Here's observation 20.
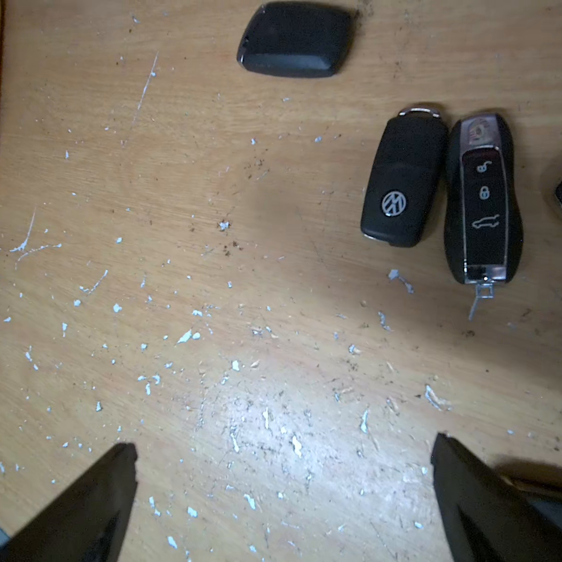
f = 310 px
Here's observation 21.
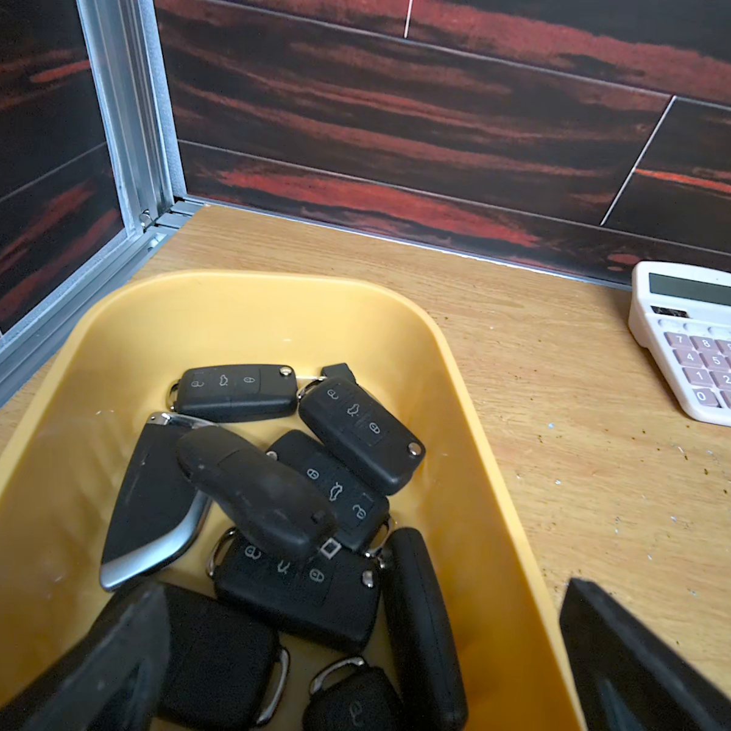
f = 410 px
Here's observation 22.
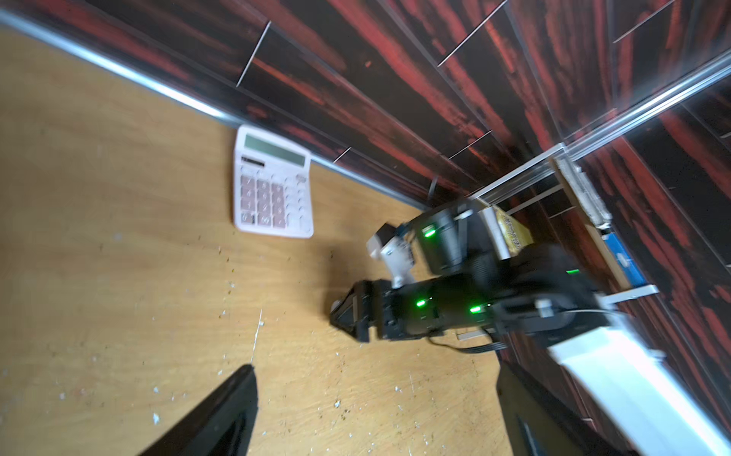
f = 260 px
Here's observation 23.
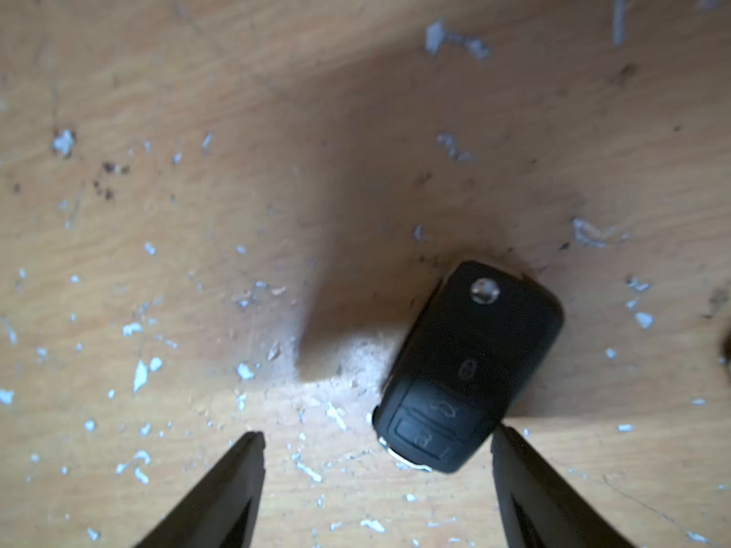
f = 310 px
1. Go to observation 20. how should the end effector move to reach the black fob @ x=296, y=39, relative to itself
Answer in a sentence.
The displacement from the fingertips to the black fob @ x=296, y=39 in the end-effector frame is 0.010 m right, 0.124 m up and 0.167 m forward.
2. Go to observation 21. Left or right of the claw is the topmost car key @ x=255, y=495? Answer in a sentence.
In the photo, the topmost car key @ x=255, y=495 is found to the left of the gripper.
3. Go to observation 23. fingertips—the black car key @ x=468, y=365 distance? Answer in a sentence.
The black car key @ x=468, y=365 lies roughly 0.039 m from the fingertips.
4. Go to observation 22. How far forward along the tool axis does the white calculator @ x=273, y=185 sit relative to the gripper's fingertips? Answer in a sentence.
Looking down the gripper's axis, the fingertips are behind the white calculator @ x=273, y=185 by 0.310 m.
